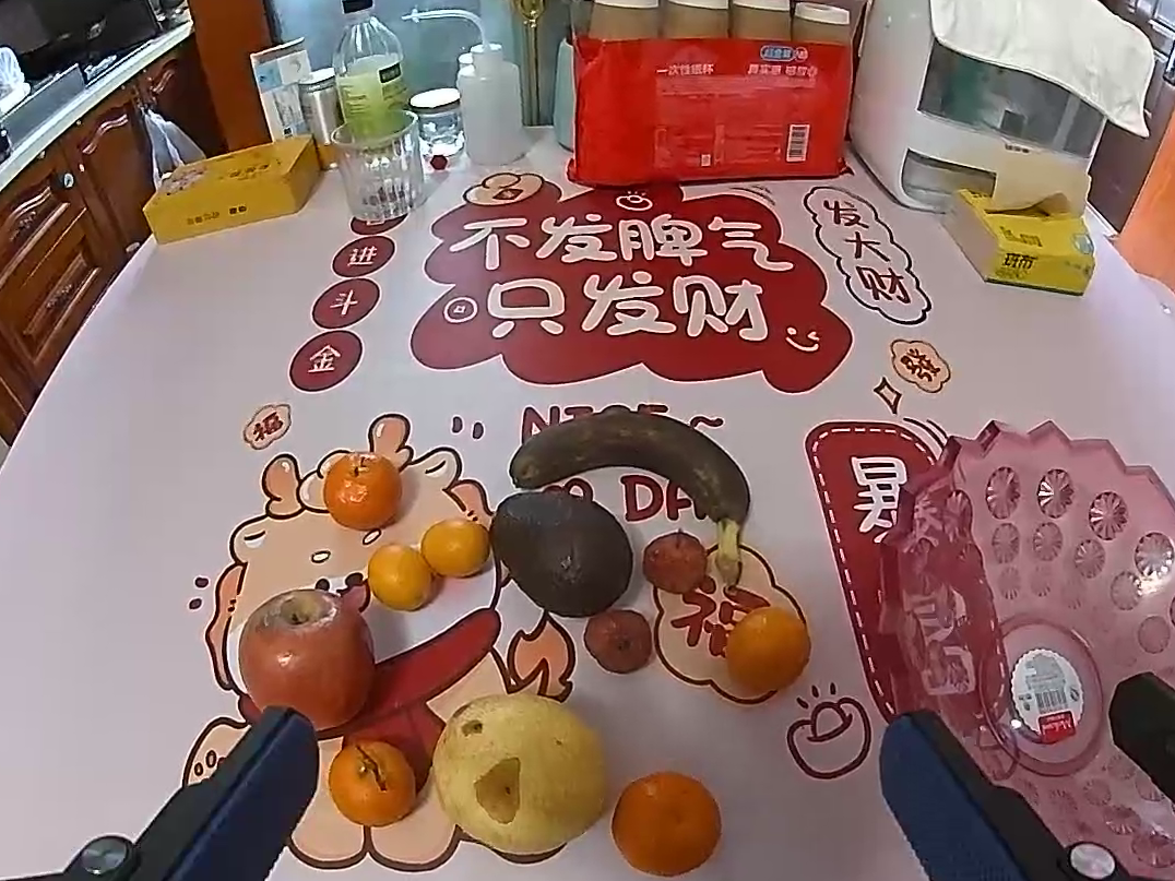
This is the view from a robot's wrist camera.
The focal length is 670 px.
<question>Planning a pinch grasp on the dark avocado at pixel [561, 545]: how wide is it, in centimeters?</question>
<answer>7 cm</answer>
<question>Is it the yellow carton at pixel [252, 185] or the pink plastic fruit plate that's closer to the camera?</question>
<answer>the pink plastic fruit plate</answer>
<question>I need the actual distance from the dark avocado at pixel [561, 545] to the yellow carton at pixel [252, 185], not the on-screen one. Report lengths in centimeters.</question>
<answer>53 cm</answer>
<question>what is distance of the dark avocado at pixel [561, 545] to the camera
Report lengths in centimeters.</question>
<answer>31 cm</answer>
